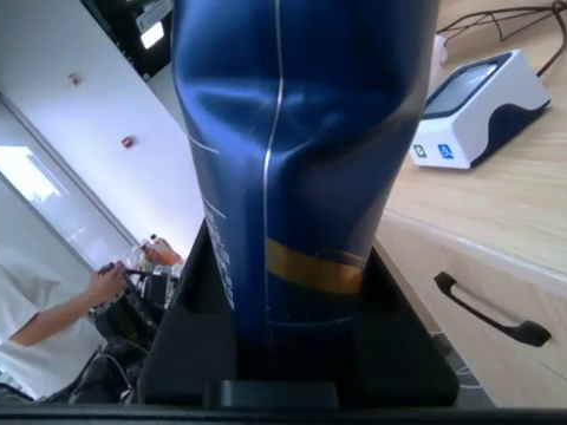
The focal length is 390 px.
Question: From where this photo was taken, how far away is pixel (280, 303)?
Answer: 6.8 centimeters.

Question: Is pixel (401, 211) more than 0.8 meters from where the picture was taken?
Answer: No.

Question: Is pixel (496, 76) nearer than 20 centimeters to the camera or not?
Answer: No.

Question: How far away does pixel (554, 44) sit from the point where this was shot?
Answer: 53.9 centimeters.

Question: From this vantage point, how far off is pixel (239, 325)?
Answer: 7.3 centimeters.

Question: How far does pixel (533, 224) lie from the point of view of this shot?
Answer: 29.4 centimeters.

